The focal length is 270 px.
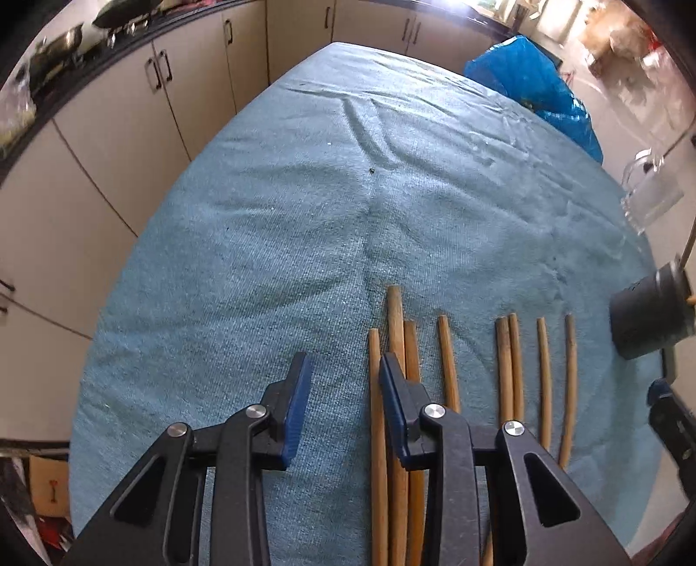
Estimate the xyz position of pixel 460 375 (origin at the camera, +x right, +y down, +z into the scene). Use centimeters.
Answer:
(6.4, 4.7, 13.4)

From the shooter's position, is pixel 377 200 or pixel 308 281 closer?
pixel 308 281

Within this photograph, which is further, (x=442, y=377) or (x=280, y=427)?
(x=442, y=377)

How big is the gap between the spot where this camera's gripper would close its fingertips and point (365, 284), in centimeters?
4.3

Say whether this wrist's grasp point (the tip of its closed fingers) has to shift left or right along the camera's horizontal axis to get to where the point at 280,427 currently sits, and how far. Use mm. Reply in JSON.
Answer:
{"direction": "left", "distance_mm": 20}

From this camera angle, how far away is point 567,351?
0.484ft

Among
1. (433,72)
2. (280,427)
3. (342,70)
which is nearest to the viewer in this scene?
(280,427)

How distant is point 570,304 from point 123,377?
0.32 meters

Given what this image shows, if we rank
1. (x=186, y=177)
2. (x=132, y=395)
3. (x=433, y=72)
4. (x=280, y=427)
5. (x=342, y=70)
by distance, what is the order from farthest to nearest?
(x=433, y=72)
(x=342, y=70)
(x=186, y=177)
(x=132, y=395)
(x=280, y=427)

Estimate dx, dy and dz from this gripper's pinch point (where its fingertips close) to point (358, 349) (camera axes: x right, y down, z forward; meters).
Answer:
(0.007, -0.005, 0.002)

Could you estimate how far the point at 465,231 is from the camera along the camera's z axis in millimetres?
171

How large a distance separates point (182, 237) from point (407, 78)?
33.4cm

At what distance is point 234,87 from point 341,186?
126.8 cm

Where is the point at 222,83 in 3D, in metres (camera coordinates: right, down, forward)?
(-0.536, -0.905, 0.807)

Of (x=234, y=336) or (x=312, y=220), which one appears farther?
(x=312, y=220)

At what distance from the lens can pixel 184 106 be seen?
0.68 metres

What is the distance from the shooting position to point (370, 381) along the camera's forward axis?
127mm

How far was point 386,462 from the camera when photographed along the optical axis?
0.11 metres

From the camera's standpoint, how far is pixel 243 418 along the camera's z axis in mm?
74

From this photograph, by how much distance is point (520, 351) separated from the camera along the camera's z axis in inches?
5.54

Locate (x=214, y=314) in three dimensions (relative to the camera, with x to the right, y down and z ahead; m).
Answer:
(-0.069, 0.012, 0.128)

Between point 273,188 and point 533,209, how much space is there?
8.91 inches

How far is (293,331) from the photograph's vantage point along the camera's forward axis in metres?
0.13

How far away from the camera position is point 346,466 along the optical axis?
10.9 centimetres

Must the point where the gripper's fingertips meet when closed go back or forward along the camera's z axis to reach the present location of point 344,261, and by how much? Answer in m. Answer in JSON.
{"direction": "forward", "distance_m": 0.019}

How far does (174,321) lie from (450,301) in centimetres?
15.7

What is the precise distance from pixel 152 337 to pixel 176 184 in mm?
111
